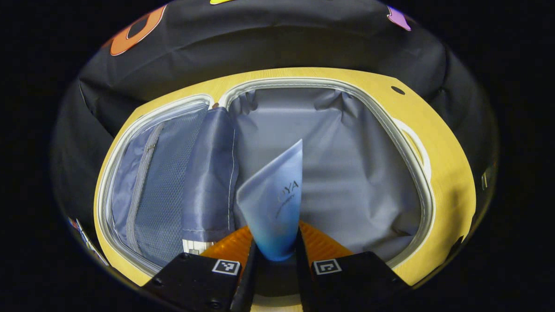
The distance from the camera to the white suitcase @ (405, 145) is 10.8 cm.
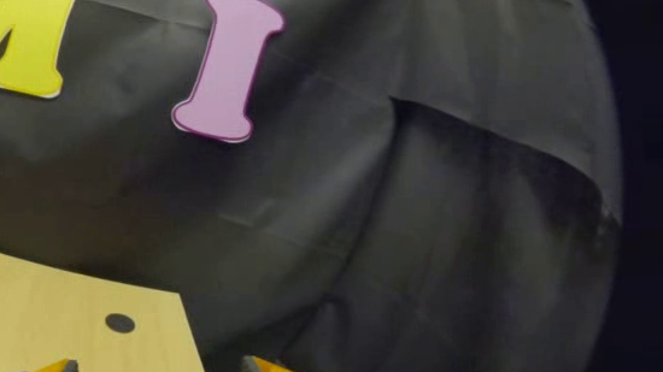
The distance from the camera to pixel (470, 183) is 88.5 cm.
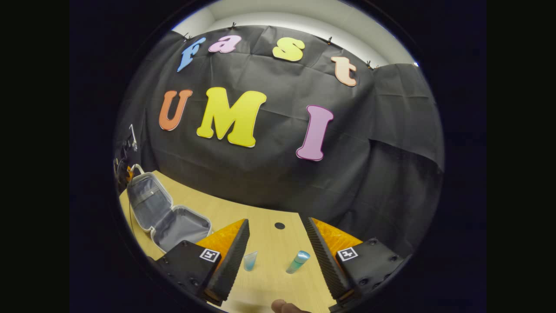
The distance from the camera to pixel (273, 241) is 55.9 cm.
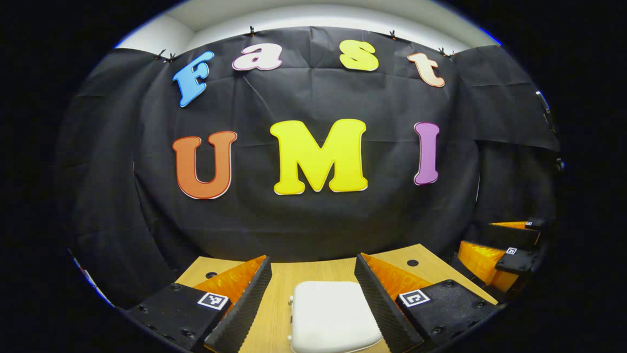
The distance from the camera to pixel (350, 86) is 55.3 cm.
